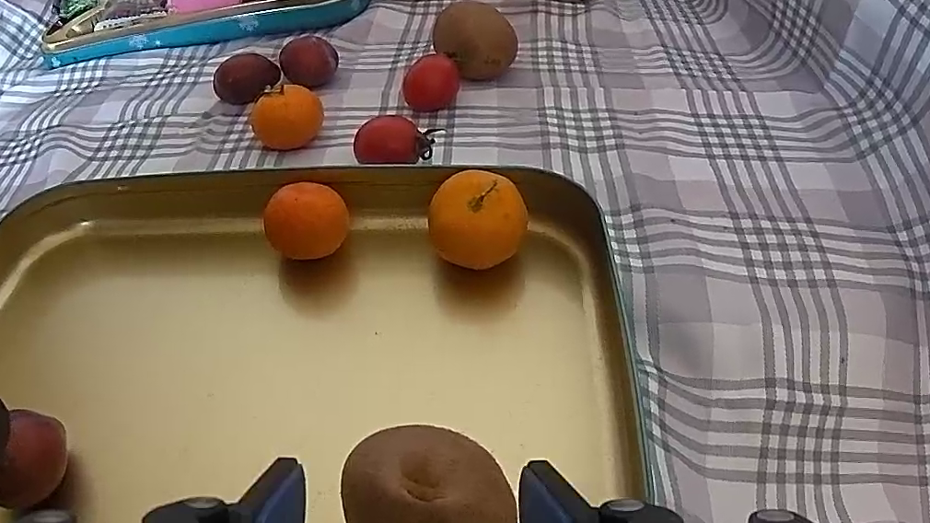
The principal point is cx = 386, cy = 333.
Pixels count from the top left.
Suppose the camera sits at the origin with axes x right, y down, z forward. Where, in cm, is the brown kiwi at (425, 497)? [0.3, 5.1, 18.0]
